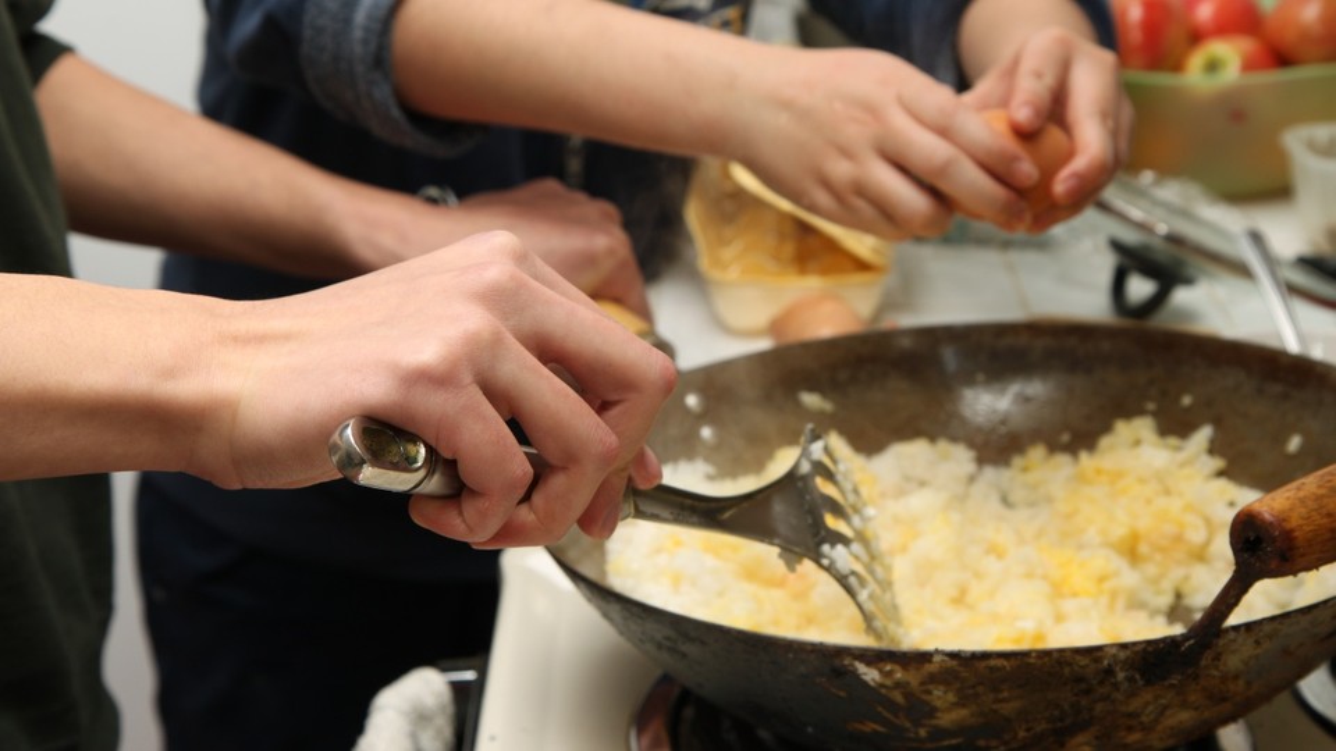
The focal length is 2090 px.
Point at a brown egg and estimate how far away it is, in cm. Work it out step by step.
Location: (1040, 152)
Edges: (1005, 110), (1052, 203)
Apparent size = √((1052 − 1005)² + (203 − 110)²) = 104 px
Physical size ≈ 5.3 cm
Depth = focal length × physical size ÷ apparent size = 2090 × 5.3 ÷ 104 = 106.5 cm
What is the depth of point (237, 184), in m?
1.129
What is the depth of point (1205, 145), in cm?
148.9
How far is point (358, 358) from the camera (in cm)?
74.2
